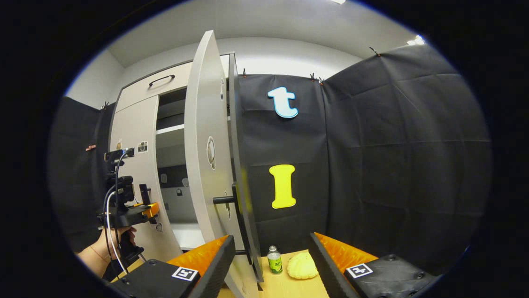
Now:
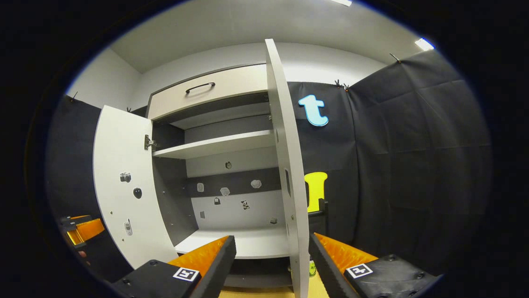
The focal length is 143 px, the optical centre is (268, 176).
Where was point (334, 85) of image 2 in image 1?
[308, 78]
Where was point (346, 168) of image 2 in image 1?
[315, 162]
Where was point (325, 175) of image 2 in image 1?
[292, 167]
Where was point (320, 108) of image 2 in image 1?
[290, 100]
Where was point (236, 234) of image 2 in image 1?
[196, 226]
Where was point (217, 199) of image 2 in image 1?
[179, 191]
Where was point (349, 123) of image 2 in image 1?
[322, 115]
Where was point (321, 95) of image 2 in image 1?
[293, 88]
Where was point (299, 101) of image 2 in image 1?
[268, 93]
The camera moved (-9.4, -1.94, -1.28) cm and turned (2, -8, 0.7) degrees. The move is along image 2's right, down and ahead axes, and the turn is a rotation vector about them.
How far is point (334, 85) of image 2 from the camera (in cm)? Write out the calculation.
Match in image 1: (308, 78)
Lens distortion: too large to triangulate
Depth by eye ~ 70.9 cm
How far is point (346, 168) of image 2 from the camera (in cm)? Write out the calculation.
Match in image 1: (315, 162)
Lens distortion: too large to triangulate
Depth by eye ~ 79.2 cm
